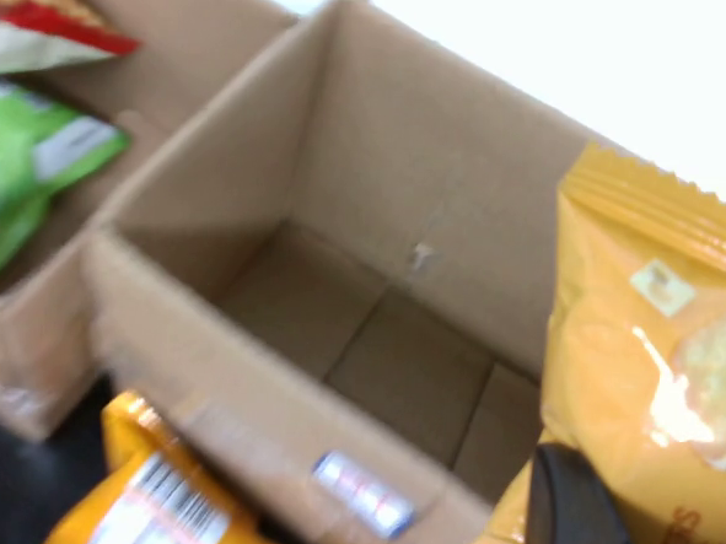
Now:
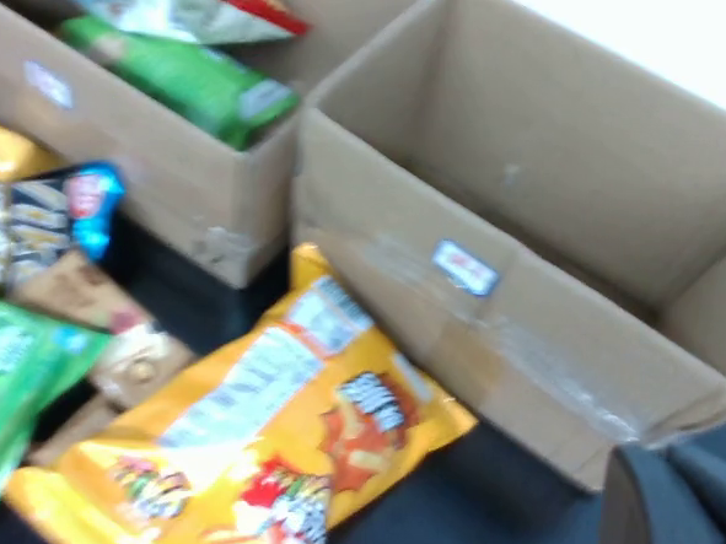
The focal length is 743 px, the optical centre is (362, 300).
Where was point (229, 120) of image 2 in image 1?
[16, 187]
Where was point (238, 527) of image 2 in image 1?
out of view
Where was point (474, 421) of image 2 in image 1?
out of view
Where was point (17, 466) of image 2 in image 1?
out of view
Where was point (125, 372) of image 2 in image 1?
out of view
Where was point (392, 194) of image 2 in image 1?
[240, 377]
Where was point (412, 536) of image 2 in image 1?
out of view
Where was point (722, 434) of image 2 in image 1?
out of view
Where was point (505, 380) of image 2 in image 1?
out of view
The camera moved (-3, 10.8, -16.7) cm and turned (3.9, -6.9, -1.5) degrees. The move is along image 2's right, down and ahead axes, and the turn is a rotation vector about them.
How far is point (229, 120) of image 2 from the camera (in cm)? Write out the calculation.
Same point in image 1: (16, 187)
Lens distortion: small
Without the rotation = (16, 187) rotated by (-3.9, 6.9, 1.5) degrees = (124, 235)
Parallax in y = 235 − 120 = 115 px
Pixels from centre = 235 − 300 = -65 px
Depth = (focal length × move down − pixels from centre × move ahead) / parallax = (743 × 10.8 − (-65) × (-16.7)) / 115 = (8024.4 − 1085.5) / 115 = 6938.9 / 115 = 60.3 cm
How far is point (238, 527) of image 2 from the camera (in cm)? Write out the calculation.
Same point in image 1: out of view, so can't triangulate
Depth ≈ 41.1 cm
